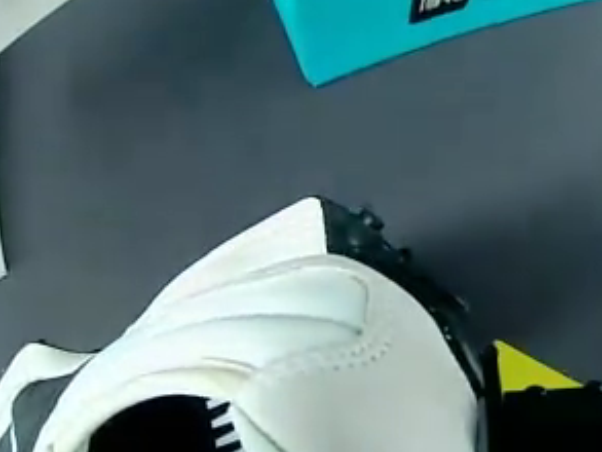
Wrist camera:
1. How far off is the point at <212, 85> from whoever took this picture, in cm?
40.4
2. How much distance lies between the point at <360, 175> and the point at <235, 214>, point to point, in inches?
4.5
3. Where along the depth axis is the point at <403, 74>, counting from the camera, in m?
0.375
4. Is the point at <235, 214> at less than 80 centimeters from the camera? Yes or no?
Yes
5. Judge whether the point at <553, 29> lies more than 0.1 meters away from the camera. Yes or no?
Yes
